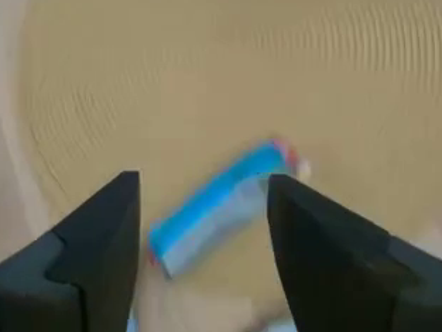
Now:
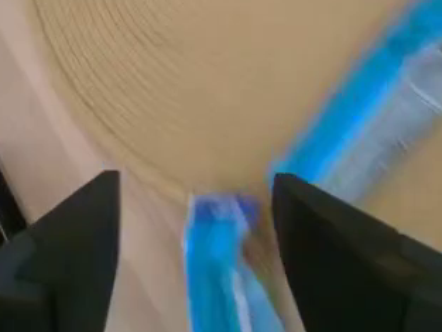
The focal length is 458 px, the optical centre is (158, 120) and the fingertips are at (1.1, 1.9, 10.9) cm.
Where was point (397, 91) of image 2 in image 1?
[232, 199]
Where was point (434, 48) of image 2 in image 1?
[255, 179]
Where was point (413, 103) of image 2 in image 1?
[239, 208]
